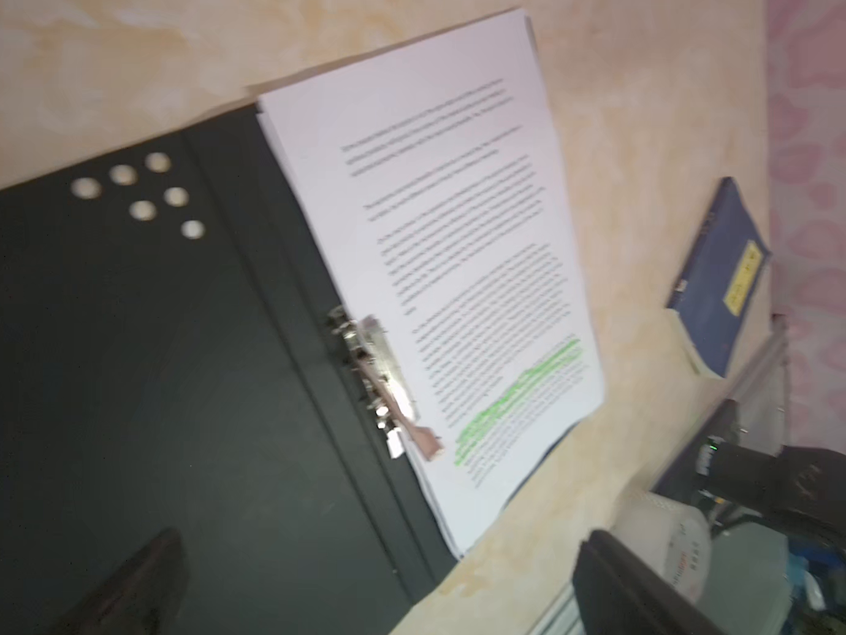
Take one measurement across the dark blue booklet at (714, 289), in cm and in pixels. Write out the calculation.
Real size: about 18.9 cm
Edge pixels: (691, 355), (744, 206)
Apparent size = sqrt((744 - 691)^2 + (355 - 206)^2) = 158 px
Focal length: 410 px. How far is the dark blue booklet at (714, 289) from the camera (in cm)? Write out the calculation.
Depth = focal length * real size / apparent size = 410 * 18.9 / 158 = 49.0 cm
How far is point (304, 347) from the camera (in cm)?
22.6
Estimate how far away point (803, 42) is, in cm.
53.6
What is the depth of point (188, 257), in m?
0.192
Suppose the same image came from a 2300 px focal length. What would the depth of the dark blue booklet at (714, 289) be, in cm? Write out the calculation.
Depth = focal length * real size / apparent size = 2300 * 18.9 / 158 = 275.1 cm
